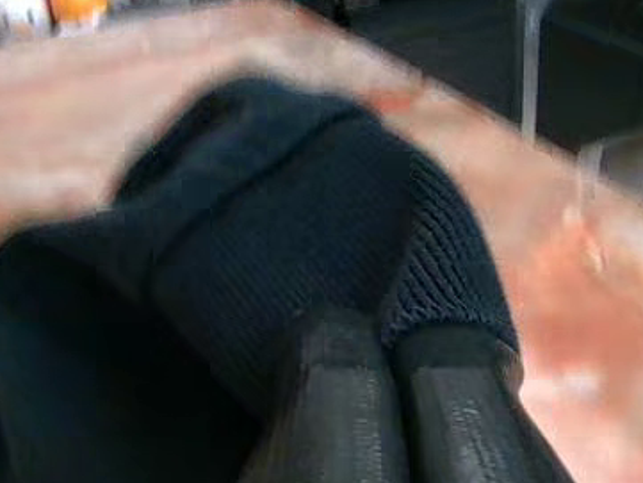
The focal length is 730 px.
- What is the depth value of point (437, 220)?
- 10.4 cm
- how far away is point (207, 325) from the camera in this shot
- 10.4 cm
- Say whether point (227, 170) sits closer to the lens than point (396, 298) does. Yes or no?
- no
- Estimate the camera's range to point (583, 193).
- 36.6 cm
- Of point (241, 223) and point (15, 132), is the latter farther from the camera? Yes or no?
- yes
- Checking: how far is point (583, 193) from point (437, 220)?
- 28.7 cm
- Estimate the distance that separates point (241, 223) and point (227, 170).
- 1.2 cm
